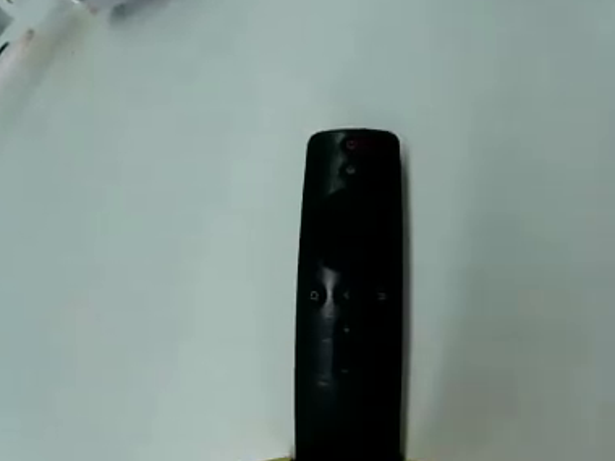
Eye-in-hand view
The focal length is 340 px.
depth from camera for the spot at pixel 94,422
I need it in millimetres.
~132 millimetres
I want to know how far the white table at 110,280 is from the camera. I need it in millimetres.
~151 millimetres
Estimate the camera's range to the spot at pixel 547,227. I need it in millimetres.
~119 millimetres
Estimate depth: the spot at pixel 318,114. I need it in millimetres.
~154 millimetres
Give an estimate of the distance between the white table at 110,280 and the spot at pixel 206,392. I need it in millimetres.
~76 millimetres
depth from camera for the spot at pixel 542,322
I need it in millimetres.
~108 millimetres
